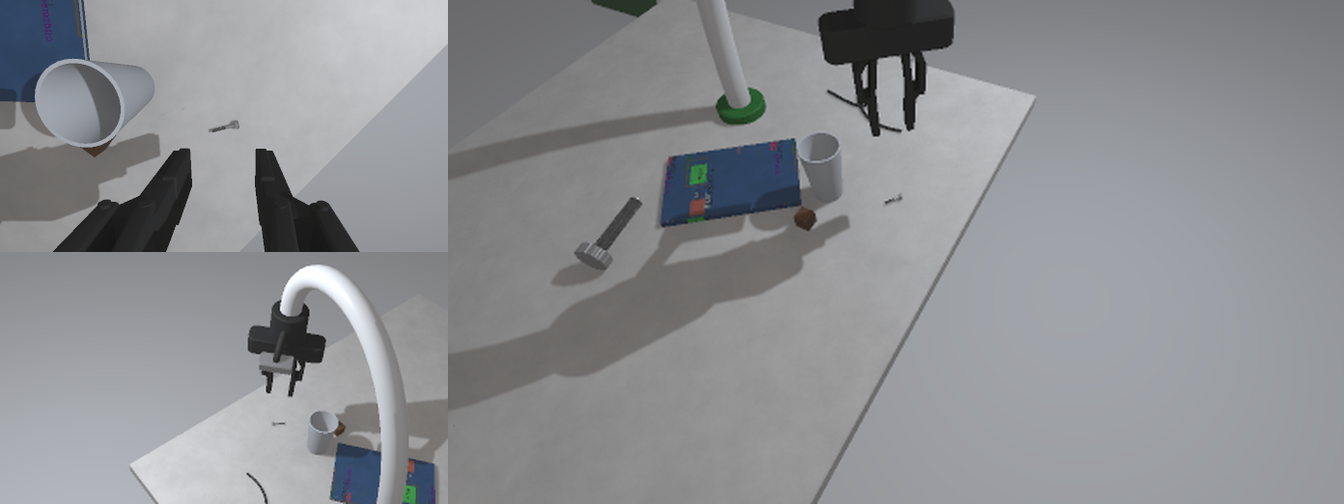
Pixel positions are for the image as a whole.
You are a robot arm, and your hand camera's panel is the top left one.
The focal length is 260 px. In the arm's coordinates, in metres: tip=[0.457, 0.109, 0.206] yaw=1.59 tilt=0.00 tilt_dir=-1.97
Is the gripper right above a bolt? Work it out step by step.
Bolt: pixel (227, 127)
Spot straight below the gripper: (231, 113)
Error right in the picture ~ -0.004 m
Error up in the picture ~ -0.013 m
Picture right, in the arm's axes = (cos(yaw), sin(yaw)) = (cos(1.59), sin(1.59)) = (-0.019, 1.000)
Picture up, in the arm's axes = (-sin(yaw), cos(yaw)) = (-1.000, -0.019)
Move = error right * picture right + error up * picture up = -0.004 * (-0.019, 1.000) + (-0.013) * (-1.000, -0.019) = (0.013, -0.004) m
Target = tip + move = (0.457, 0.109) + (0.013, -0.004) = (0.470, 0.105) m
Distance to move = sqrt(0.013**2 + (-0.004)**2) = 0.014 m
Lined up (within 0.02 m)? 0.014 < 0.02, so yes
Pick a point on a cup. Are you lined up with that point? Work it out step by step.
Cup: pixel (91, 100)
Spot straight below the gripper: (231, 113)
Error right in the picture ~ -0.131 m
Error up in the picture ~ 0.025 m
Picture right, in the arm's axes = (cos(yaw), sin(yaw)) = (cos(1.59), sin(1.59)) = (-0.019, 1.000)
Picture up, in the arm's axes = (-sin(yaw), cos(yaw)) = (-1.000, -0.019)
Move = error right * picture right + error up * picture up = -0.131 * (-0.019, 1.000) + 0.025 * (-1.000, -0.019) = (-0.023, -0.131) m
Target = tip + move = (0.457, 0.109) + (-0.023, -0.131) = (0.434, -0.022) m
Distance to move = sqrt((-0.023)**2 + (-0.131)**2) = 0.133 m
Lined up (within 0.02 m)? 0.133 >= 0.02, so no
